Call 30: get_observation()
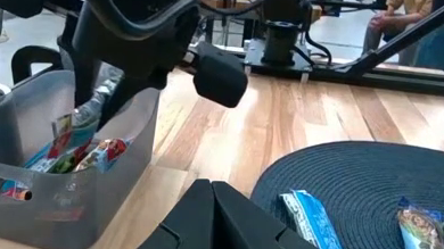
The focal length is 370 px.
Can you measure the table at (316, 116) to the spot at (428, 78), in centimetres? The 3D distance between the table at (316, 116) and the spot at (428, 78) comes to 30.3 cm.
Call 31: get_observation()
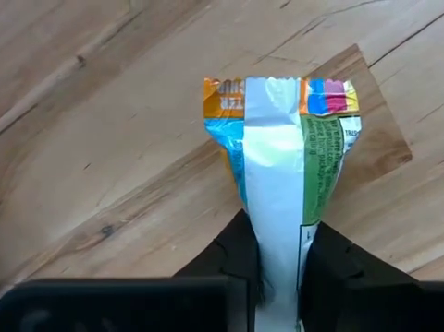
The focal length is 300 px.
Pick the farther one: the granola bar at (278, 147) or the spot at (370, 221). Out of the granola bar at (278, 147) and the spot at (370, 221), the one further from the camera is the spot at (370, 221).
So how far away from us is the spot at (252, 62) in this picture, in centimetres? The spot at (252, 62) has a depth from the camera of 8.8 cm.
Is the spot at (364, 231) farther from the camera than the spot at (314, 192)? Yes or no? yes
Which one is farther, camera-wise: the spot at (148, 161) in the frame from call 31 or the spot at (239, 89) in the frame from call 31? Between the spot at (239, 89) in the frame from call 31 and the spot at (148, 161) in the frame from call 31, the one that lies farther from the camera is the spot at (148, 161) in the frame from call 31.
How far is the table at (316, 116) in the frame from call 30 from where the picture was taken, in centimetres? The depth of the table at (316, 116) in the frame from call 30 is 57.9 cm.
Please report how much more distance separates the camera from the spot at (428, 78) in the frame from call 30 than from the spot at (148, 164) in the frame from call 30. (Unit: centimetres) Along the optical axis, the spot at (428, 78) in the frame from call 30 is offset behind the spot at (148, 164) in the frame from call 30 by 33.0 cm.
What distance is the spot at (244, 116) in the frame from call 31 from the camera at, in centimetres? Looking through the camera, the spot at (244, 116) in the frame from call 31 is about 7.2 cm away.
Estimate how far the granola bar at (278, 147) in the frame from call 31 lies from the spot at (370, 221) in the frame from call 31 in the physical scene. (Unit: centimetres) The actual distance between the spot at (370, 221) in the frame from call 31 and the granola bar at (278, 147) in the frame from call 31 is close to 6.1 cm.
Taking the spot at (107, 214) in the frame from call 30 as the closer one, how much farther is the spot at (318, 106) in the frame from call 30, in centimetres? With the spot at (107, 214) in the frame from call 30 set to zero depth, the spot at (318, 106) in the frame from call 30 sits at 30.6 cm.
